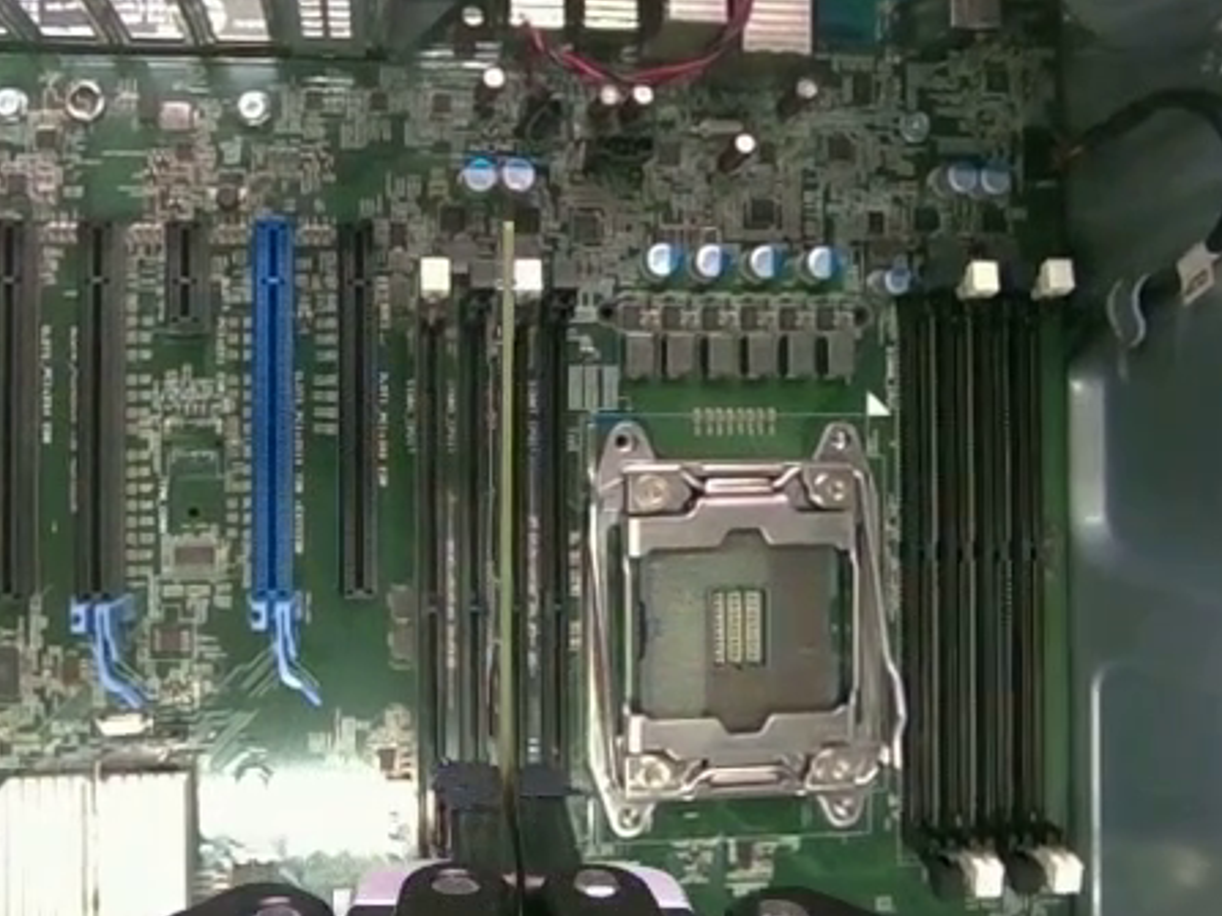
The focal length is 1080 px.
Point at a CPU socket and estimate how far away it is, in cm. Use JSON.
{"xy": [736, 638], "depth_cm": 27.5}
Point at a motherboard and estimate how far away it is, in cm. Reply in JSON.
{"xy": [304, 433], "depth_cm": 26.9}
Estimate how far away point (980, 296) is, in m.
0.27
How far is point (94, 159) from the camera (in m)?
0.27
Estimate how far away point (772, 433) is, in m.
0.28
